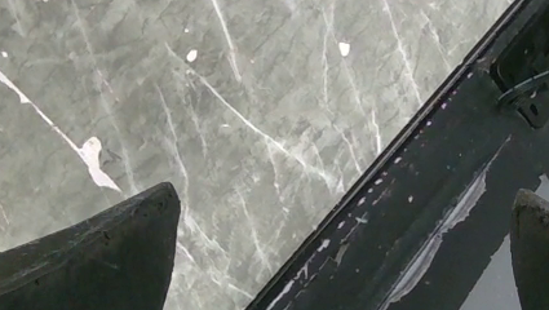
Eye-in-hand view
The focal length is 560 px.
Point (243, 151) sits 35.6 centimetres from the camera.
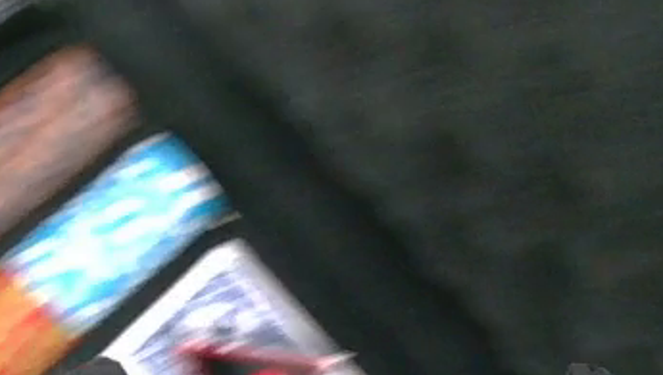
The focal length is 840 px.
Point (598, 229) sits 26.5 centimetres from the camera.
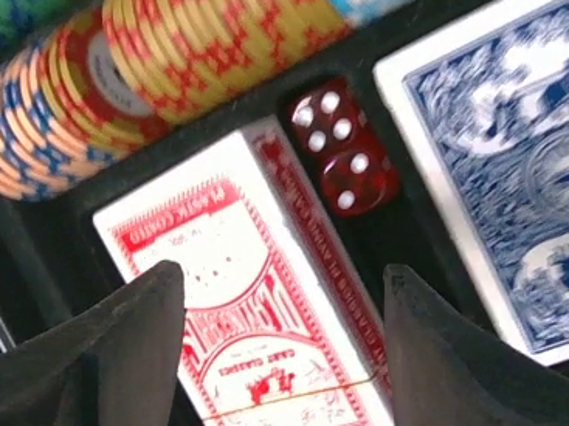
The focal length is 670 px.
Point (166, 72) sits 16.7 centimetres from the camera.
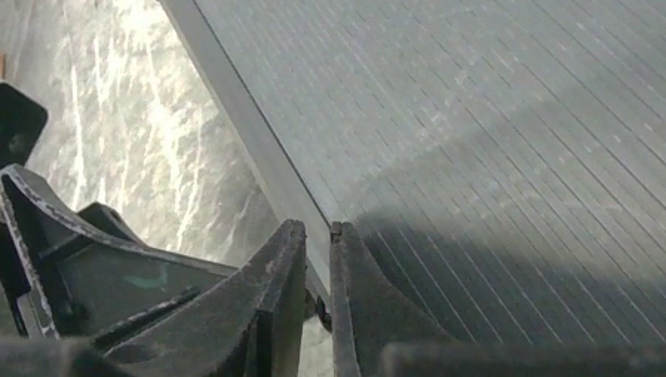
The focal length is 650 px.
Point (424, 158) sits 14.4 centimetres from the camera.
